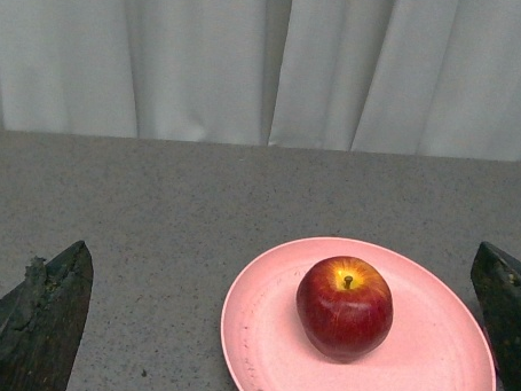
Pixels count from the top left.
If the apple were removed, would the number of items to the left of the gripper, from the camera's view, go down?
no
Does the apple appear somewhere other than right of the photo's centre?
no
